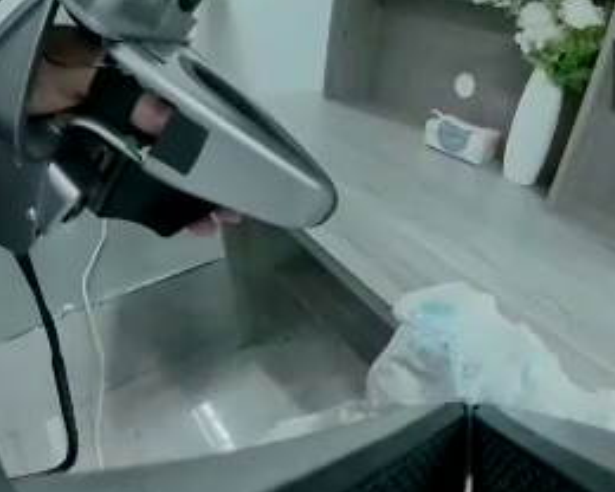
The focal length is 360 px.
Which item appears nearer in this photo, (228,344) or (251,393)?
(251,393)

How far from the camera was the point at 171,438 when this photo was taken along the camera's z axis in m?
0.93

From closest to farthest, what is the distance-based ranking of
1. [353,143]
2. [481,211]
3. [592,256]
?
[592,256] < [481,211] < [353,143]

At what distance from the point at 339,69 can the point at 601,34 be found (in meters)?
0.60

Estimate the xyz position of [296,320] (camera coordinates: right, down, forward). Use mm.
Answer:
(-39, 233, 1180)

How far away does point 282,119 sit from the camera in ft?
2.32

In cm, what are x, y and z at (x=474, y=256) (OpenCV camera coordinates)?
(17.3, 1.3, 35.3)

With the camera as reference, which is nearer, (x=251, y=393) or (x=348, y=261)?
(x=348, y=261)

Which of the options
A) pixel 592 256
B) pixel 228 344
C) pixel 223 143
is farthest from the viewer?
pixel 228 344

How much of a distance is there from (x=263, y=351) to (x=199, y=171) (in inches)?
41.16

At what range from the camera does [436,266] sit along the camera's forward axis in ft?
1.12

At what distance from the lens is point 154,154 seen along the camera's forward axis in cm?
13.6

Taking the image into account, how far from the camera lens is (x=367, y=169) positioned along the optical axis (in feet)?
1.74

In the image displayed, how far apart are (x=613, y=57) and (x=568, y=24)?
0.08 m

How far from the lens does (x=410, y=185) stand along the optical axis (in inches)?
19.24

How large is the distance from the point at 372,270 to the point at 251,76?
1.34 meters

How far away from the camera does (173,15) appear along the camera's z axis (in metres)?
0.16

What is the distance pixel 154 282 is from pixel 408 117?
0.75 meters

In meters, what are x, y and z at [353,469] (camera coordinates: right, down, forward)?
(0.006, 0.047, 0.071)

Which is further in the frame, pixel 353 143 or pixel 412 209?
pixel 353 143

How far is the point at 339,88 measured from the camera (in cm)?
84.0

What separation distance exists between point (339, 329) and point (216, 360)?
42.3 cm

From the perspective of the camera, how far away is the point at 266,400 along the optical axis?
0.99 meters
